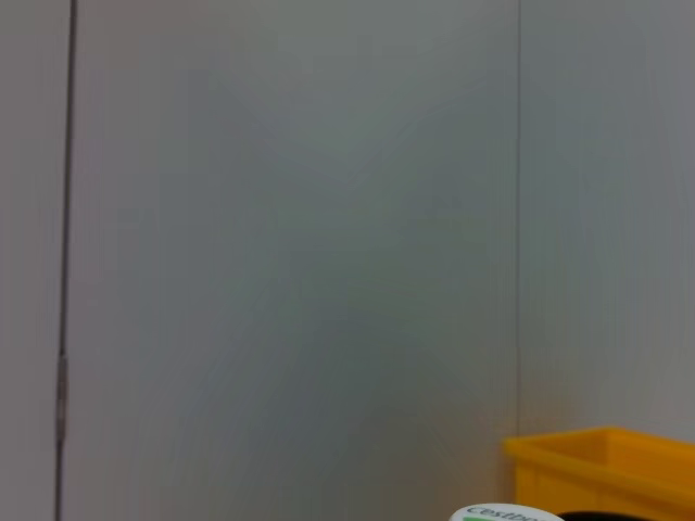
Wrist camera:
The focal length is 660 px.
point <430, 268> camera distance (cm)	54
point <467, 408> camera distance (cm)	57
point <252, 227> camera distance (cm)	44
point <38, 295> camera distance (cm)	35
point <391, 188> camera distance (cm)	52
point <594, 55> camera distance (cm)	71
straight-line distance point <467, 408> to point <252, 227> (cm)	26
